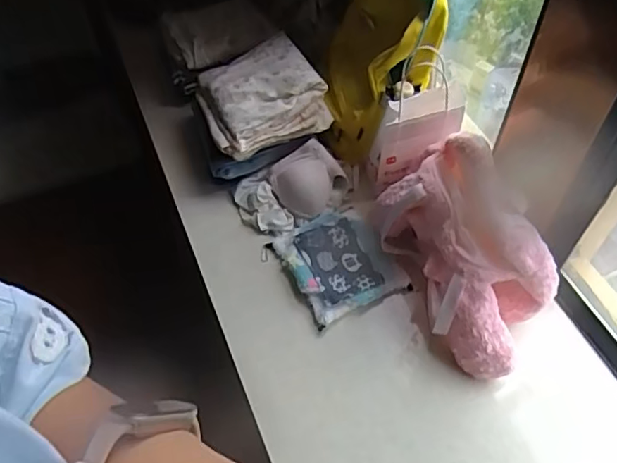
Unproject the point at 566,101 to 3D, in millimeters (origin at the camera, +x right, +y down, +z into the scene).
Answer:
(495, -248, 1035)

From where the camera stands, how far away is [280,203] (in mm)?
1204

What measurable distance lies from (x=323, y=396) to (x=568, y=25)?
83.1cm

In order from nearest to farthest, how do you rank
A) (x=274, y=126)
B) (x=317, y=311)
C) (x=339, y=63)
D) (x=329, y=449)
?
(x=329, y=449) → (x=317, y=311) → (x=274, y=126) → (x=339, y=63)

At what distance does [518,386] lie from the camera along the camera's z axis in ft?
3.50

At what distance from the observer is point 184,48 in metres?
1.33

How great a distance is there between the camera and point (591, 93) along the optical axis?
104.7cm

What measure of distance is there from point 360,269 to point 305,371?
0.22m

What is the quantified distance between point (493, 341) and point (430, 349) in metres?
0.13

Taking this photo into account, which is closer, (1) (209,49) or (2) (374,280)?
(2) (374,280)

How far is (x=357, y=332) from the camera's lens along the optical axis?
1013 millimetres

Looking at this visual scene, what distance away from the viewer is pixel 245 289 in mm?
1090

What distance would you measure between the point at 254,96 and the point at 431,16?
381mm

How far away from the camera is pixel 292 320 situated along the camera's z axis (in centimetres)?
103.5

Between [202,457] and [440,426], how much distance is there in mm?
713

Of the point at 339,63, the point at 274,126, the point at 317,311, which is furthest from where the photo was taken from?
the point at 339,63

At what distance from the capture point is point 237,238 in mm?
1166

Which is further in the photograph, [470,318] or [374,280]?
[374,280]

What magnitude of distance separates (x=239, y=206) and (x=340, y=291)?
309 mm

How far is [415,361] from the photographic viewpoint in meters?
0.99

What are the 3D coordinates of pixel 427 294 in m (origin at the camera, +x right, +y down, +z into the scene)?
(0.227, 0.120, 1.048)

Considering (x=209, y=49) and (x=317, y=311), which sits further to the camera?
(x=209, y=49)

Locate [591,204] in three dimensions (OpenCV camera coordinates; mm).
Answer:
(446, -43, 854)
